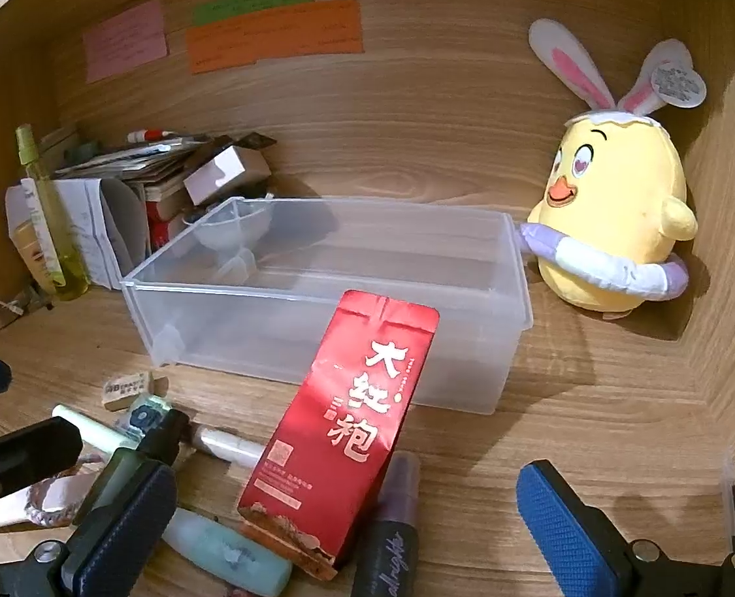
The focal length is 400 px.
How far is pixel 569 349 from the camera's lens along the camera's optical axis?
11.36 inches

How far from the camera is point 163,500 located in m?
0.085

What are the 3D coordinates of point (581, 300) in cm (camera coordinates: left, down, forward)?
(-17.5, -0.3, 29.9)

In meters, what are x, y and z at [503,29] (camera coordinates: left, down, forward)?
(-0.138, -0.276, 0.325)

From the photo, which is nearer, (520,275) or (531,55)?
(520,275)

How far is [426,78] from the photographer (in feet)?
1.225

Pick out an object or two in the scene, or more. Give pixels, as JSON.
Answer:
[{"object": "clear bin", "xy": [504, 311]}]

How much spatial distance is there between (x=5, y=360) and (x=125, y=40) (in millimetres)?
424

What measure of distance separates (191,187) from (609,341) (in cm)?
43.6

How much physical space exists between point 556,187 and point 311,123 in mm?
267

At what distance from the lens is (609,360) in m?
0.275

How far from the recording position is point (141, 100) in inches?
16.95

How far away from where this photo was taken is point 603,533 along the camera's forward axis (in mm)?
65

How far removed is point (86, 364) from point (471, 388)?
0.314 meters

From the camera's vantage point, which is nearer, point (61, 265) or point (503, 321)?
point (503, 321)

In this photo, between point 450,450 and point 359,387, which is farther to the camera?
point 450,450

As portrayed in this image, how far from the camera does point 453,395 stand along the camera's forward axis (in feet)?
0.769

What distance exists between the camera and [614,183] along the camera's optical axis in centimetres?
25.4
